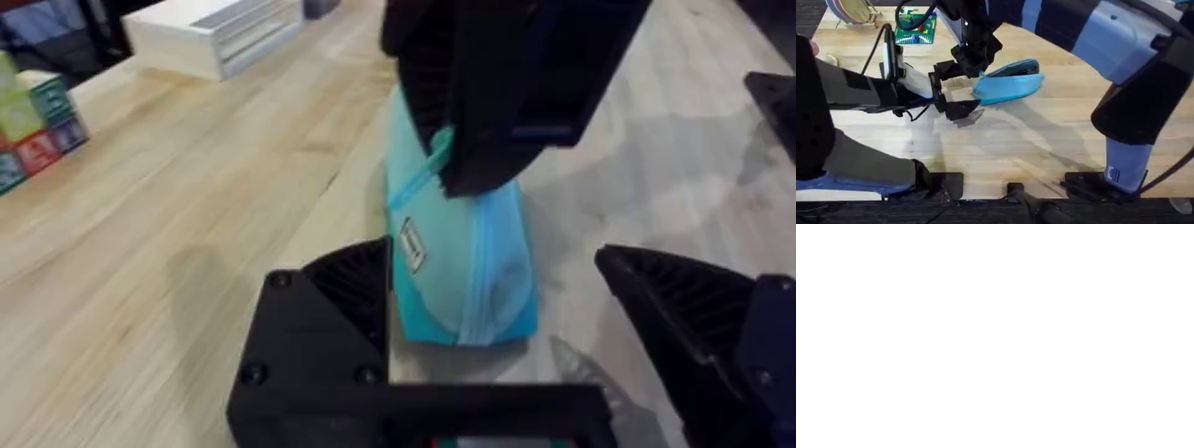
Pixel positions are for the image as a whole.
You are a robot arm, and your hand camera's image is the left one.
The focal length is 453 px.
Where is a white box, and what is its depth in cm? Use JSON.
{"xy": [218, 29], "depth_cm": 50.0}
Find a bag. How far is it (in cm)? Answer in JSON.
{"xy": [467, 266], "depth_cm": 20.9}
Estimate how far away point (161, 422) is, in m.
0.22
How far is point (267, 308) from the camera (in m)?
0.14
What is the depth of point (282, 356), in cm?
12.1
